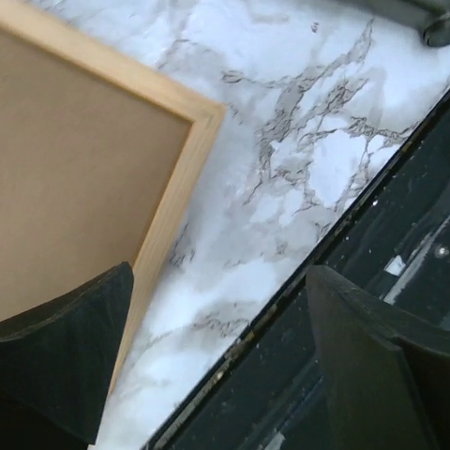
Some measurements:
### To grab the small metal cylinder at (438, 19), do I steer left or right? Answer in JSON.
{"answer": "right"}

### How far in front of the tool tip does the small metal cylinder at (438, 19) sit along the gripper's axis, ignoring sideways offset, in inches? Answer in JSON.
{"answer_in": 7.4}

